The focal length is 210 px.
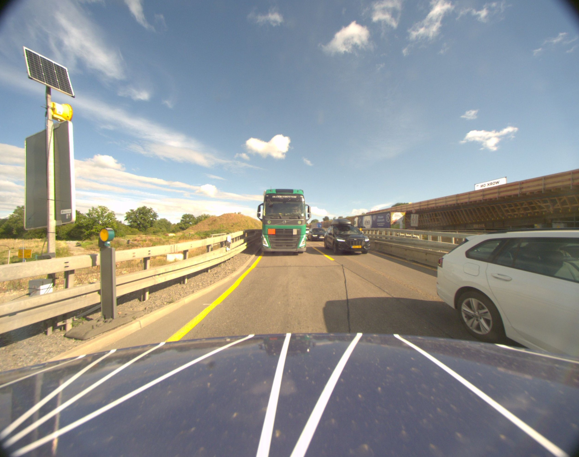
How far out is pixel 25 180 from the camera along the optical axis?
3.38 meters

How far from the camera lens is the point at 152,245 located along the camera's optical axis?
64949 millimetres

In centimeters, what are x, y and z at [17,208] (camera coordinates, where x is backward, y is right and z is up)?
(-347, -451, 33)

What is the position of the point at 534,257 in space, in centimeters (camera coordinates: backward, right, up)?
(-235, 274, -33)

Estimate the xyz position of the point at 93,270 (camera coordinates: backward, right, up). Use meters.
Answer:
(-3.11, -2.90, -0.63)

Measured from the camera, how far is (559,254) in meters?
2.09

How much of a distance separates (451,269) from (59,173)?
6154mm

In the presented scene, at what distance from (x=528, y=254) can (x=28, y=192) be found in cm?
700

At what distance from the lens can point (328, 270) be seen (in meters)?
8.10

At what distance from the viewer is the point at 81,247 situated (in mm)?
67721

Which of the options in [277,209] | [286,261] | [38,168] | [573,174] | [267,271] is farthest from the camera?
[573,174]

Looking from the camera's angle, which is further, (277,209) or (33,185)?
(277,209)

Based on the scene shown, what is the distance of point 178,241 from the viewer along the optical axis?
70.3 metres

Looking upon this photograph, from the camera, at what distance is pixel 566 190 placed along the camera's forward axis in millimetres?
17415

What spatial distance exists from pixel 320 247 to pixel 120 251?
69.8m

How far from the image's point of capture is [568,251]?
2.10m

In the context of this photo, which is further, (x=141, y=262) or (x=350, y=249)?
(x=350, y=249)

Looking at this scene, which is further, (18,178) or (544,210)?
(544,210)

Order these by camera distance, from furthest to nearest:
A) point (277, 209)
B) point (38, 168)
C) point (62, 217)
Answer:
1. point (277, 209)
2. point (38, 168)
3. point (62, 217)

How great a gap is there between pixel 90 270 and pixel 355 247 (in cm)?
1028

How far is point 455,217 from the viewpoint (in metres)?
32.5

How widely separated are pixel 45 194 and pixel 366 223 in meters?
43.7

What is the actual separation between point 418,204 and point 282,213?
3189cm
